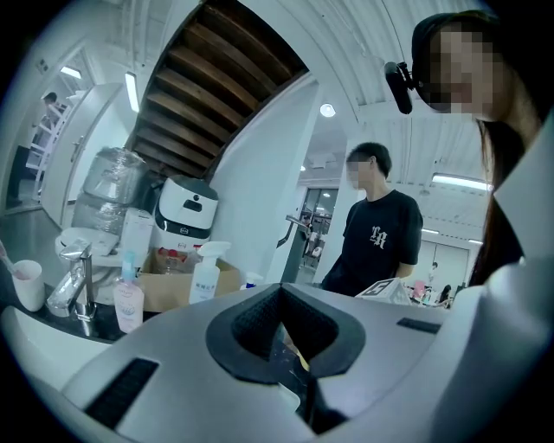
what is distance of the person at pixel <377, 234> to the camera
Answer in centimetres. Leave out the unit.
50.4
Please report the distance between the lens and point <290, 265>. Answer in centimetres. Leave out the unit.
134.6
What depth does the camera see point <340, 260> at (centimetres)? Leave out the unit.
63.3
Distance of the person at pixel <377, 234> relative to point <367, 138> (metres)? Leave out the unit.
1.808
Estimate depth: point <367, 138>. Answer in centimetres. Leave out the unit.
149.2
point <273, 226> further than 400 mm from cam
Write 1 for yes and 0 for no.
1
